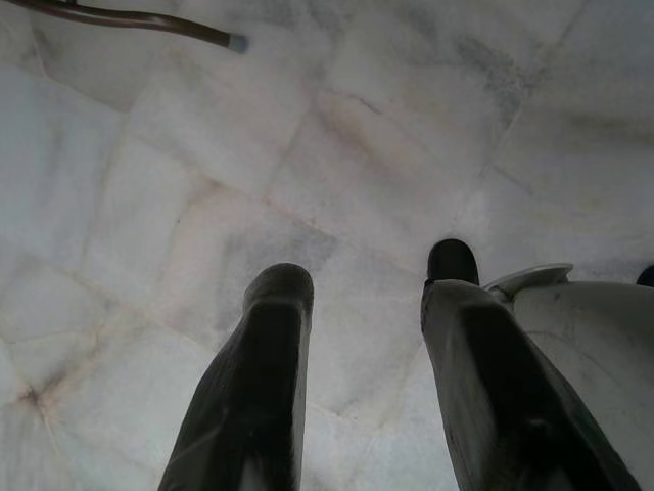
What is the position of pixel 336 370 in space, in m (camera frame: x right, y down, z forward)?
(0.013, 0.196, 0.661)

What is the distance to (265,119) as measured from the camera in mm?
671

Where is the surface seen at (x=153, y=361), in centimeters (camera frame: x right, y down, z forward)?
(-29.8, 19.4, 70.7)

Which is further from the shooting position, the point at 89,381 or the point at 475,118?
the point at 89,381

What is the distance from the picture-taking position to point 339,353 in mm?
659

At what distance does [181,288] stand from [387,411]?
0.39 meters

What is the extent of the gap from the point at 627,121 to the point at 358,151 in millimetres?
395

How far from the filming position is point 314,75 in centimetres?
65.9

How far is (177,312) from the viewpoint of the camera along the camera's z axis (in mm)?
699

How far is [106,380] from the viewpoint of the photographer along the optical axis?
2.365ft

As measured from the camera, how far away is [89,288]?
72.4 cm

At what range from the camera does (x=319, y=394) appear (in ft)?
2.18

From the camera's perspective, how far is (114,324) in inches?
28.22

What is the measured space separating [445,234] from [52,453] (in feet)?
2.56

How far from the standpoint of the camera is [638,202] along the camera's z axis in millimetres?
597

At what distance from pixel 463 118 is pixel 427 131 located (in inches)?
2.23

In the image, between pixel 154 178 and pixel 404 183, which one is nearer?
pixel 404 183

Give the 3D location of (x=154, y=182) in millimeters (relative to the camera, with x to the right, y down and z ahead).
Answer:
(-294, -110, 701)

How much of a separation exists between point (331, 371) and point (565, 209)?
433mm

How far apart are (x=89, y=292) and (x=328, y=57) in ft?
1.86
